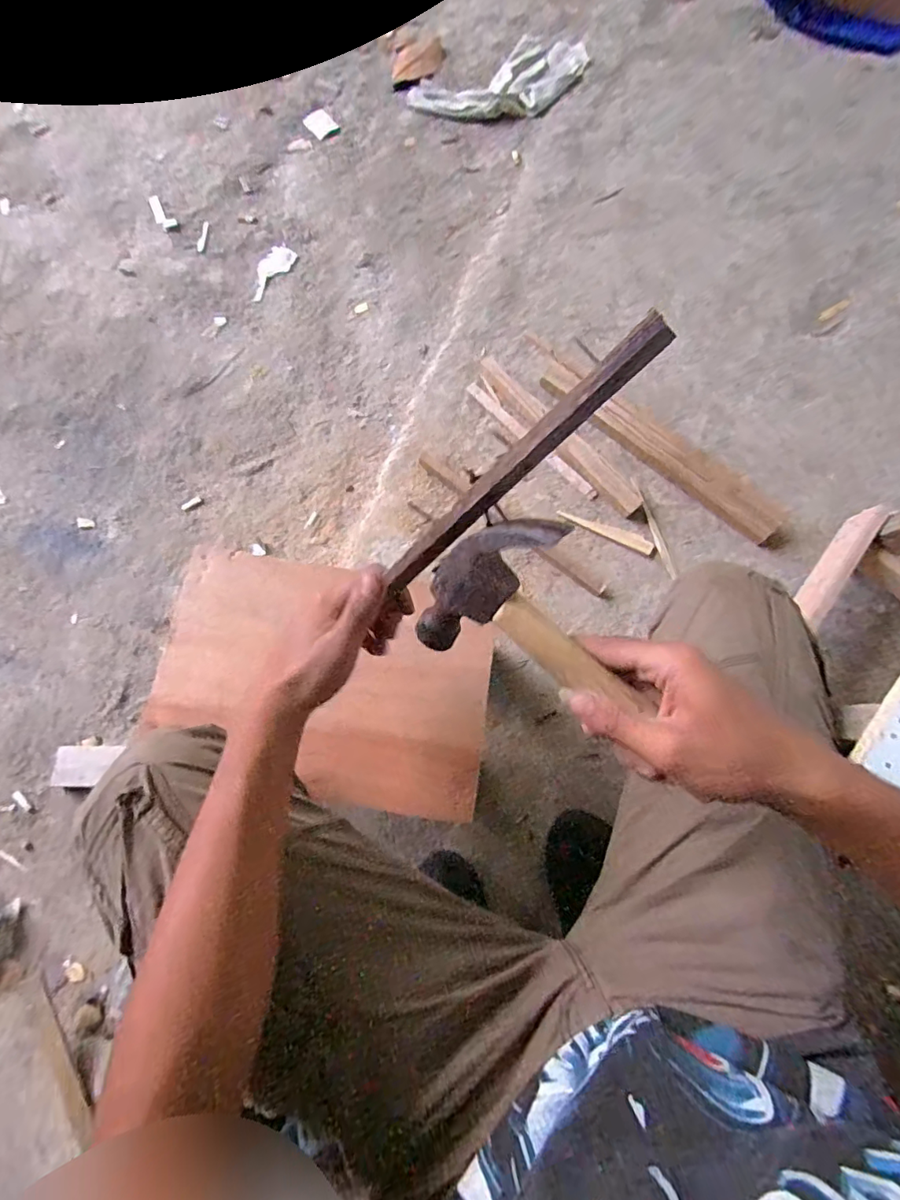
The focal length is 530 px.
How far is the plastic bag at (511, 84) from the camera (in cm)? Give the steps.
Edges: (420, 113), (582, 40)
Actual size ≈ 34.3 cm
Apparent size = √((582 - 420)² + (113 - 40)²) = 178 px
Distance = focal length · actual size / apparent size = 530 · 34.3 / 178 = 102.1 cm
